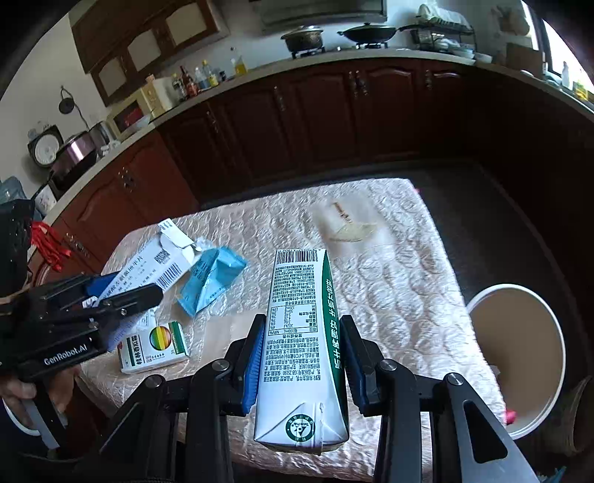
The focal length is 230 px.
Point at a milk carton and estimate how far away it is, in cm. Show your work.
Location: (303, 334)
Edge pixels: (262, 346), (340, 354)
Size in pixels = √((340 − 262)² + (354 − 346)²) = 78 px
Physical size ≈ 3.4 cm
Distance from the camera = focal length × physical size ÷ size in pixels = 230 × 3.4 ÷ 78 = 10.0 cm
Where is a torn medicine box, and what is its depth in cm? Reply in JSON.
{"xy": [167, 260], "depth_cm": 16.5}
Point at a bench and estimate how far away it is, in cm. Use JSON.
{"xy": [390, 268], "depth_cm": 28.0}
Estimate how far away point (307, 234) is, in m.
0.365
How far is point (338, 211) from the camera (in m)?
0.381
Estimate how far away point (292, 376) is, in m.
0.083
